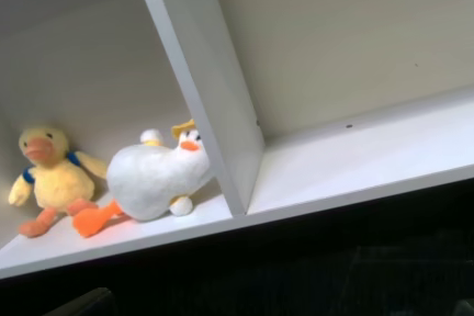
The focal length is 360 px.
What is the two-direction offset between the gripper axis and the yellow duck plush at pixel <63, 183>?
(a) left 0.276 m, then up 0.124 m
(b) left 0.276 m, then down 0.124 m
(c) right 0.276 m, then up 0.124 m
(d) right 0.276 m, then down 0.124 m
b
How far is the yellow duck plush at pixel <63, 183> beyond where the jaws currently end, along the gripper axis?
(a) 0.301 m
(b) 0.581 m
a
